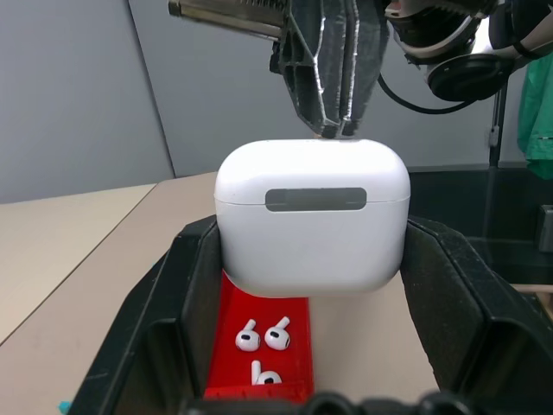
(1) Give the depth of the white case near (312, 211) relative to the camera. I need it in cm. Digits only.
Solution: 8
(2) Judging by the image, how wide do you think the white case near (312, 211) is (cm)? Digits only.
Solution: 5
